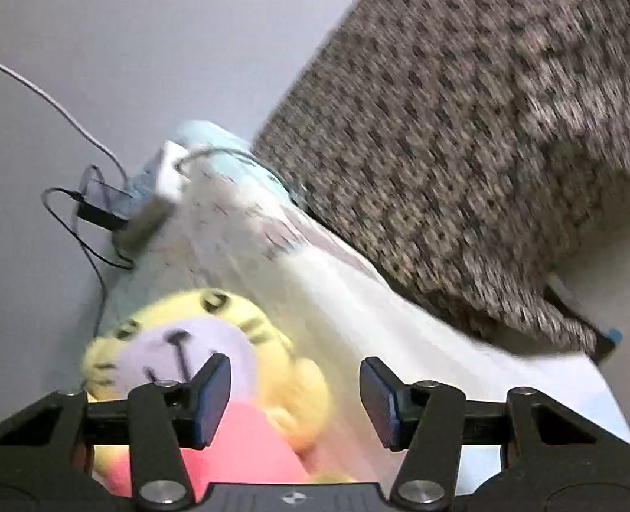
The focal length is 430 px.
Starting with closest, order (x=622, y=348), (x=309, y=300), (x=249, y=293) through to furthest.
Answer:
(x=309, y=300) < (x=249, y=293) < (x=622, y=348)

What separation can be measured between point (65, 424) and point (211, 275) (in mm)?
309

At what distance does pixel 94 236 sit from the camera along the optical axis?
2.227ft

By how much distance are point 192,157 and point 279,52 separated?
0.962ft

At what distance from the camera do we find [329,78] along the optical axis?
0.649 meters

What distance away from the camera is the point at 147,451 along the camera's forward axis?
65 millimetres

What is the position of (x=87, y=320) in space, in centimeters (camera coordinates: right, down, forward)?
(-37.5, 10.8, 65.3)

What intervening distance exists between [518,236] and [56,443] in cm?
38.6

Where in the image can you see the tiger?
[201,345]

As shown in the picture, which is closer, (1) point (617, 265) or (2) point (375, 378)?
(2) point (375, 378)

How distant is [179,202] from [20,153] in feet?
1.040

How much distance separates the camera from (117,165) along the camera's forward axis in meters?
0.653

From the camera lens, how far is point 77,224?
2.153 feet

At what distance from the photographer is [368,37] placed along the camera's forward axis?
62.1cm

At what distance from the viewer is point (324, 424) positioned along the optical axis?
0.211 metres

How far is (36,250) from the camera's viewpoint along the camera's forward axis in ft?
2.094

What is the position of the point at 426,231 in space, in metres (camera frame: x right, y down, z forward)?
(0.101, -0.022, 0.392)

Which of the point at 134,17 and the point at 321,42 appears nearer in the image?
the point at 134,17
